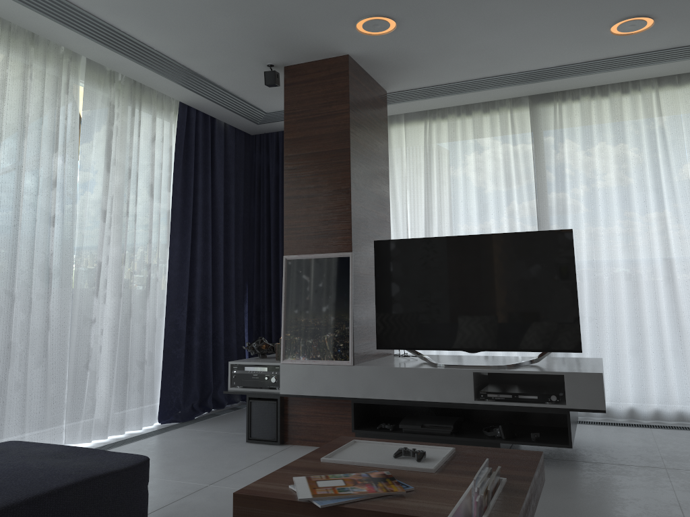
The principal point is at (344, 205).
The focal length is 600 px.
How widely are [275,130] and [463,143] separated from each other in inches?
71.9

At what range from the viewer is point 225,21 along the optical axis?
11.6ft

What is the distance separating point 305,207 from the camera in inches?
157

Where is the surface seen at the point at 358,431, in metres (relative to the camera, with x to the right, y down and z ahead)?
(0.08, 1.36, 3.58)

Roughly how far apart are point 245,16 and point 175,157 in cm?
174

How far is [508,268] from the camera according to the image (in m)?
3.57

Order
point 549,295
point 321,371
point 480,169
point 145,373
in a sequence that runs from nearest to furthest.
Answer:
point 549,295, point 321,371, point 145,373, point 480,169

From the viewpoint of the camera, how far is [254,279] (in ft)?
18.6

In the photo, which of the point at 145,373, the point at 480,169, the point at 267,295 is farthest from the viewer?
the point at 267,295

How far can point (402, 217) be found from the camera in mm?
5302

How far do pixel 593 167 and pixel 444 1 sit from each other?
2133 mm

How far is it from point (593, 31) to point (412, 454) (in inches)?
115

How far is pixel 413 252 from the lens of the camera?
3.81 meters

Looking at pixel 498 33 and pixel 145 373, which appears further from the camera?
pixel 145 373

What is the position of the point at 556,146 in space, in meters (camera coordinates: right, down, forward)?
(1.70, -0.48, 4.79)

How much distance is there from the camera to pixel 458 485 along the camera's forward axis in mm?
1784

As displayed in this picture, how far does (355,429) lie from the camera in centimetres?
359

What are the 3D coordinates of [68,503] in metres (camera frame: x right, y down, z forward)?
(-0.92, 0.99, 1.99)

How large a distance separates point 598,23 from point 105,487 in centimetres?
355

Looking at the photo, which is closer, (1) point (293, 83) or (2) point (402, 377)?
(2) point (402, 377)

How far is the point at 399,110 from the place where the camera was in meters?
5.24

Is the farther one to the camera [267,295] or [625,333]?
[267,295]

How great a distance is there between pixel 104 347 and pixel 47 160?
132 centimetres
